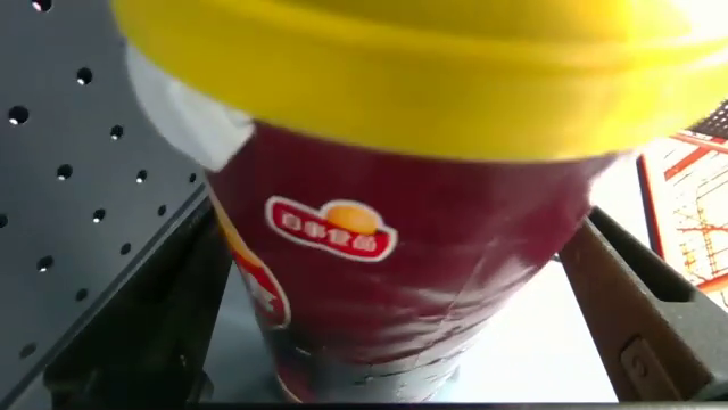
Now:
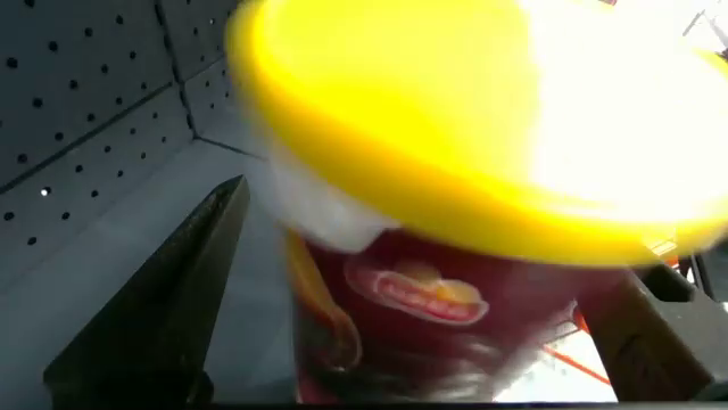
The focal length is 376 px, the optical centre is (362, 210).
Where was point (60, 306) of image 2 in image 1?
out of view
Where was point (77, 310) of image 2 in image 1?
out of view
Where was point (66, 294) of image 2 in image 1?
out of view
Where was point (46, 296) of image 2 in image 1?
out of view
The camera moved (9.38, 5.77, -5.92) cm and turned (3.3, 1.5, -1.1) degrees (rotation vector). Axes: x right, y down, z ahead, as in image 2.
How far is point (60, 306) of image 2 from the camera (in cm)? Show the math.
Same point in image 1: out of view, so can't triangulate
Estimated depth ≈ 20.4 cm
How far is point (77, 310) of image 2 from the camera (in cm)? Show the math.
Same point in image 1: out of view, so can't triangulate
Estimated depth ≈ 20.5 cm
